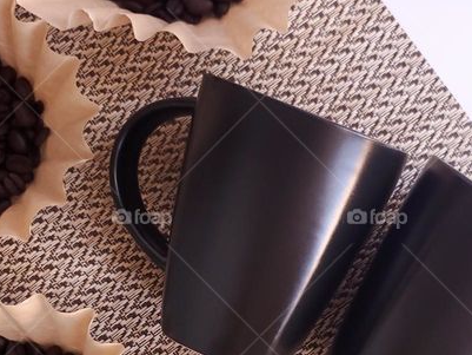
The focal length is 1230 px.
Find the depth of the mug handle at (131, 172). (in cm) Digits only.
51.9
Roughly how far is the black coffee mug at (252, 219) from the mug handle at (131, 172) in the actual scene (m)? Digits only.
0.072
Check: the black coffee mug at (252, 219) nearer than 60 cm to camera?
Yes
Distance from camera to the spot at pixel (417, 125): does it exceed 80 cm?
No
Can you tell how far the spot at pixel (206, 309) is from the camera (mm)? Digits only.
503
